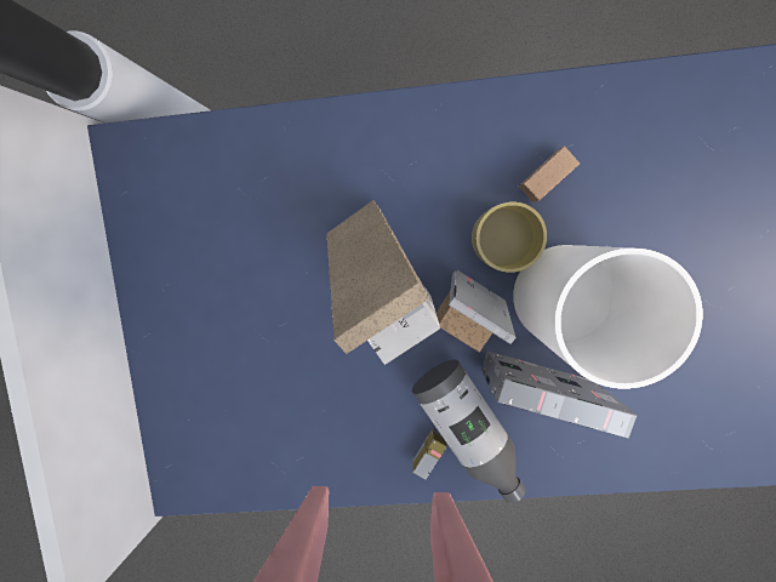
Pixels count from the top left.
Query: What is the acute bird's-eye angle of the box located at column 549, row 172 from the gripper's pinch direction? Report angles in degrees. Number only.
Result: 46
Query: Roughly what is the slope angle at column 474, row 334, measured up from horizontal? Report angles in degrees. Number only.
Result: 0
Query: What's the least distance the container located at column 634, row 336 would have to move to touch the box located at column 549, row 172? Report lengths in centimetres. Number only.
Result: 6
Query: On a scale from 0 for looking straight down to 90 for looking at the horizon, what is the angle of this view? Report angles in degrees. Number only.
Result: 8
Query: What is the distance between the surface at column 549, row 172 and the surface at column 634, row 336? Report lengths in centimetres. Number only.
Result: 20
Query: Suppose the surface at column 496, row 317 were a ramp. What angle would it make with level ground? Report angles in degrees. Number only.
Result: 77
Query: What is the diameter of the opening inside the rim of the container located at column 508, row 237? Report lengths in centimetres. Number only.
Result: 7
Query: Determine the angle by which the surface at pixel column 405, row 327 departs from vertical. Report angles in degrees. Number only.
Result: 90
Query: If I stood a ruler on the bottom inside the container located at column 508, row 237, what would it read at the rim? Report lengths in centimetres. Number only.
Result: 4
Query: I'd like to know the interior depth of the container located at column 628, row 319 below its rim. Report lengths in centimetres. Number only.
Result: 15
